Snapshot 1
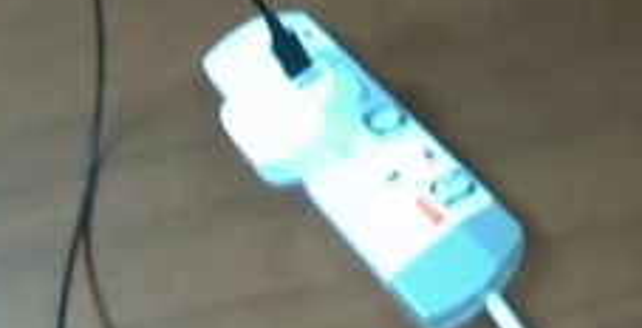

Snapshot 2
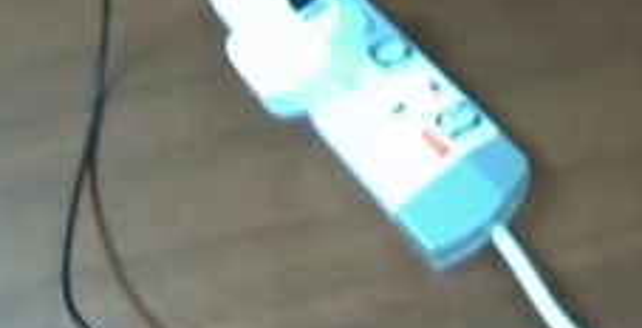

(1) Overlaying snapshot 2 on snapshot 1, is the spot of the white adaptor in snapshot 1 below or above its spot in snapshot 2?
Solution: below
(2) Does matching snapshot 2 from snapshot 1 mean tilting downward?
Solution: yes
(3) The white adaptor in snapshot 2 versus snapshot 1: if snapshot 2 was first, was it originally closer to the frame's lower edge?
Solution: no
